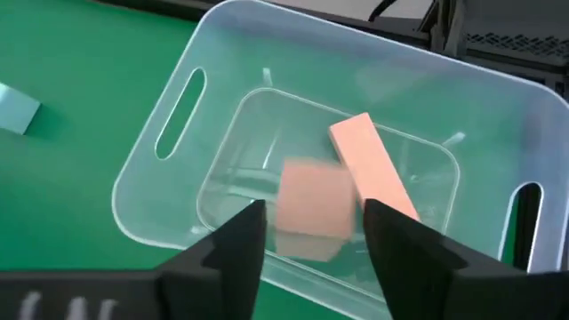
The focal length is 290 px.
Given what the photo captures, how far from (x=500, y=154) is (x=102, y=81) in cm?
30.6

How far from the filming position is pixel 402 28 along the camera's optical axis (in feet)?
0.76

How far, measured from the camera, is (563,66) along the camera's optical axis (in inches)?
8.46

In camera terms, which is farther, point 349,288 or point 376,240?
point 349,288

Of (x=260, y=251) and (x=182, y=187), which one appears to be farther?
(x=182, y=187)

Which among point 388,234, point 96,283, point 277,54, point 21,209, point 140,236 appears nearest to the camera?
point 96,283

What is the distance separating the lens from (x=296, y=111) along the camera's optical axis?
228 millimetres

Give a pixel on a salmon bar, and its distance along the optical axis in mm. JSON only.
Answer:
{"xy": [373, 173], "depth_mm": 195}

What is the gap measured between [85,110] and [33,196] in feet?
0.25

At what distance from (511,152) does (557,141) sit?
2.5 centimetres

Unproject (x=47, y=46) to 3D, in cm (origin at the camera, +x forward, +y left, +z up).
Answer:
(25.3, 21.3, 10.3)

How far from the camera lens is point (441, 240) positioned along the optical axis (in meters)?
0.07

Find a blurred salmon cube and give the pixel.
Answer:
(313,209)

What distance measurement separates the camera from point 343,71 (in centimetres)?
18.2

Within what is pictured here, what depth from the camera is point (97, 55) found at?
24.9 centimetres

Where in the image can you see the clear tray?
(169, 160)

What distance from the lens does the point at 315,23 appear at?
153 millimetres

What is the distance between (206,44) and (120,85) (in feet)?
0.40

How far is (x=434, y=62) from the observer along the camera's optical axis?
0.15m

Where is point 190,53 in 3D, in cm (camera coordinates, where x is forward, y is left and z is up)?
(15.5, 5.1, 5.8)
